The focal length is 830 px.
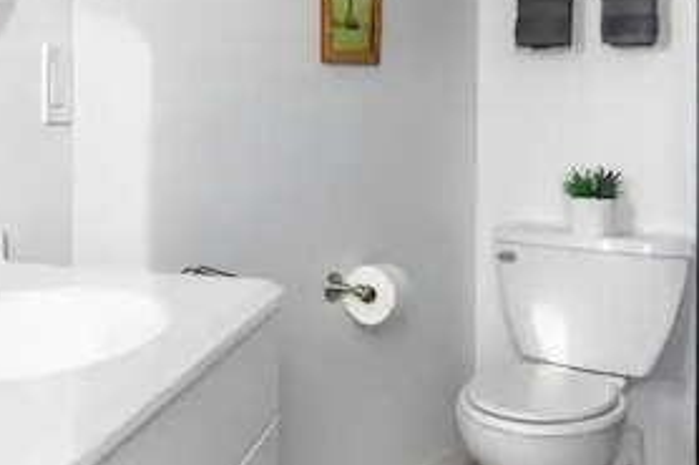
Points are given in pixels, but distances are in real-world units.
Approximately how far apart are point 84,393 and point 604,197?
1839 mm

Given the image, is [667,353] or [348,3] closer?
[348,3]

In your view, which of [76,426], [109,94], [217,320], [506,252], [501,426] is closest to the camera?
[76,426]

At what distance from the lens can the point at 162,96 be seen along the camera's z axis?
4.66 feet

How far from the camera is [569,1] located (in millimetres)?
2316

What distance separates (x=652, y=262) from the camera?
210 centimetres

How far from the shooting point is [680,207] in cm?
236

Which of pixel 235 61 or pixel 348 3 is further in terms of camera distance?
pixel 348 3

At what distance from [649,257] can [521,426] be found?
0.55m

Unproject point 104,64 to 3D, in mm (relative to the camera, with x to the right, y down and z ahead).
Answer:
(-417, -285, 1352)

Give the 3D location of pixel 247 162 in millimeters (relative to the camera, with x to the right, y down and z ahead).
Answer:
(-205, -140, 1648)

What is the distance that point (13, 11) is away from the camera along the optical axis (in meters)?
1.16

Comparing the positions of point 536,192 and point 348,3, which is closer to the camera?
point 348,3

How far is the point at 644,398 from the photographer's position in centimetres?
244

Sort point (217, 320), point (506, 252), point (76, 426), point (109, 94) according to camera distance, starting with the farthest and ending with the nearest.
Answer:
point (506, 252) > point (109, 94) > point (217, 320) > point (76, 426)

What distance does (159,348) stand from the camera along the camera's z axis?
0.76m

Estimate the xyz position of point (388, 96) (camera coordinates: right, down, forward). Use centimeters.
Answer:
(9, -34, 211)

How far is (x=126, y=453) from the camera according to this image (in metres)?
0.63

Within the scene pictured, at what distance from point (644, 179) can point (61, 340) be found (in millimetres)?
1805

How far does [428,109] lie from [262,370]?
4.72 feet

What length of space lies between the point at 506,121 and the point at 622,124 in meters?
0.30

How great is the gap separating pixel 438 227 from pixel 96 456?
188 cm

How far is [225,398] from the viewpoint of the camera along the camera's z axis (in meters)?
0.85
